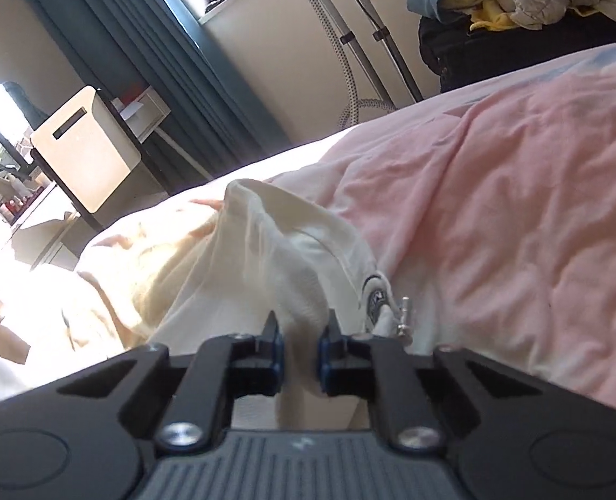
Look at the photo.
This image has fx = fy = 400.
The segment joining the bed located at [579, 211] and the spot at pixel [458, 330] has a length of 108 millimeters.
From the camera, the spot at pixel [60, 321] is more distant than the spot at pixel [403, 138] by 124 millimeters.
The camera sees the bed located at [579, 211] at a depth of 208 millimeters.
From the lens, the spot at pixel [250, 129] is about 1662 millimeters away.
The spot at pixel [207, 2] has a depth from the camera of 1463 millimeters.
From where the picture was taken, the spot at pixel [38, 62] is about 1428 millimeters away.
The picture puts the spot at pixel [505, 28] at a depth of 723 millimeters.
